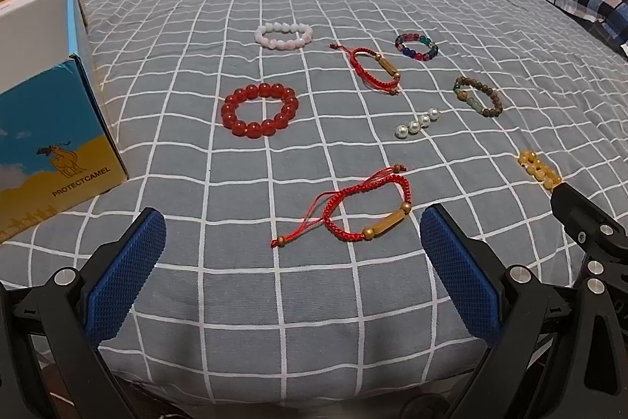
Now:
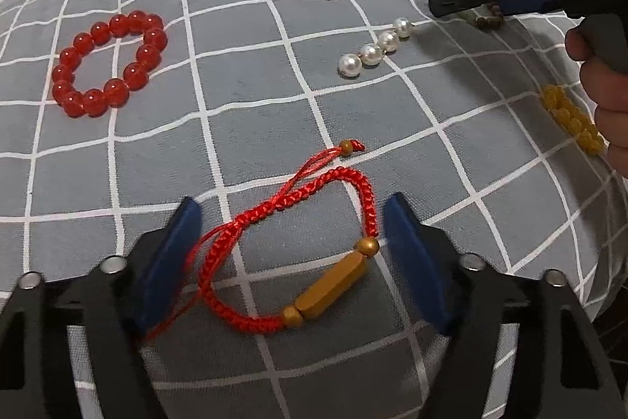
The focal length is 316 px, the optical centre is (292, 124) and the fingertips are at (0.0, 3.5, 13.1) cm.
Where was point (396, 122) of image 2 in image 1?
[424, 160]
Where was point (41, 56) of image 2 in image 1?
[208, 95]
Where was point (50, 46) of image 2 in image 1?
[214, 90]
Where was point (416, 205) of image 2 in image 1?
[431, 195]
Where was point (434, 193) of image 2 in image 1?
[441, 189]
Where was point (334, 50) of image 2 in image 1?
[394, 123]
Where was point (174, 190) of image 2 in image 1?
[306, 175]
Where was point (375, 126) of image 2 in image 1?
[413, 160]
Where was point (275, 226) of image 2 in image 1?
[360, 197]
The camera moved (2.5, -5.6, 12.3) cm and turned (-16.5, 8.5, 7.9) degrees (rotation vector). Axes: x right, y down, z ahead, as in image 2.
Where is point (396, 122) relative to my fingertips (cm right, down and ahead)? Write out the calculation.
In image 1: (424, 160)
Lens distortion: small
Corrected for the turn = (424, 160) rotated by (16.5, -8.5, -7.9) degrees = (371, 54)
Disparity in y = 54 − 122 = -68 px
Pixels from centre = 54 − 124 = -70 px
Depth = (focal length × move down − pixels from centre × move ahead) / disparity = (316 × (-5.6) − (-70) × 12.3) / (-68) = (-1769.6 − (-861)) / (-68) = -908.6 / (-68) = 13.4 cm
Right of the camera ≈ 4.6 cm
Down from the camera ≈ -0.1 cm
From the fingertips = (right, down, depth) − fingertips = (4.6, -0.1, 13.4) − (0.0, 3.5, 13.1) = (4.6, -3.6, 0.3) cm
Would closing now pinch that exact spot? no
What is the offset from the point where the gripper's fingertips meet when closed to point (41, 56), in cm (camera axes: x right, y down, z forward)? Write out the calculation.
In image 1: (208, 95)
Lens distortion: too large to triangulate
Estimated depth ≈ 15.3 cm
Right of the camera ≈ -16.2 cm
Down from the camera ≈ -4.4 cm
From the fingertips = (right, down, depth) − fingertips = (-16.2, -4.4, 15.3) − (0.0, 3.5, 13.1) = (-16.2, -7.9, 2.2) cm
Would closing now pinch that exact spot? no
